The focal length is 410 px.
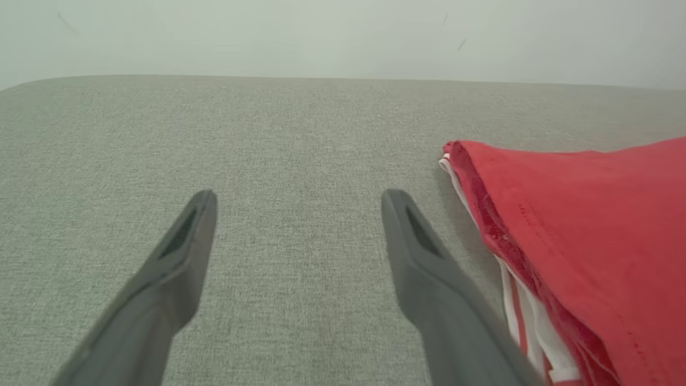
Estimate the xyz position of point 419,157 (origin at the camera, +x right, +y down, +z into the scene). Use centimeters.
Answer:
(5.6, -2.6, 31.2)

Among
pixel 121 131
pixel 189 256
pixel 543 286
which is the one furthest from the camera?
pixel 121 131

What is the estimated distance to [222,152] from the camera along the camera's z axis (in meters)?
0.299

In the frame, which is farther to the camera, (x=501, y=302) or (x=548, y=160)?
(x=548, y=160)

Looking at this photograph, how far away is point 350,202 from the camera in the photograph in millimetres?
264

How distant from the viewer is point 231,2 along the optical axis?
0.575 m

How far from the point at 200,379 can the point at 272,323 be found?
0.133ft

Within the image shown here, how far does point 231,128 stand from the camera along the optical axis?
1.078 ft

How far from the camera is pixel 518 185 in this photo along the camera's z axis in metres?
0.241

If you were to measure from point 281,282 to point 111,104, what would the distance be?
27.7 cm

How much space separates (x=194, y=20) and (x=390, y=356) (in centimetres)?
56.7

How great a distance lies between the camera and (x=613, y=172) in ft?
0.840

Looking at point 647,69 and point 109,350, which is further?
point 647,69

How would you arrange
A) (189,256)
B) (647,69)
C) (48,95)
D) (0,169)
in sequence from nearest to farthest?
(189,256) → (0,169) → (48,95) → (647,69)

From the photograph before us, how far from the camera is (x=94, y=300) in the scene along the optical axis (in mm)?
192

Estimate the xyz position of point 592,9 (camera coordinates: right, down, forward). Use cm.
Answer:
(36.9, -27.2, 63.6)

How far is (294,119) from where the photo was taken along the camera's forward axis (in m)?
0.353

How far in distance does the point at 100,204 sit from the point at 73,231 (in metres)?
0.025

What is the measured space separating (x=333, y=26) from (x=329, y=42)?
24mm

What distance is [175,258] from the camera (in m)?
0.080

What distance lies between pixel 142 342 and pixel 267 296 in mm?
142

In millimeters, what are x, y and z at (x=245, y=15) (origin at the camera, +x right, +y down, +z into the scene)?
(-142, -261, 587)

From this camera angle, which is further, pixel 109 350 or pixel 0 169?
pixel 0 169
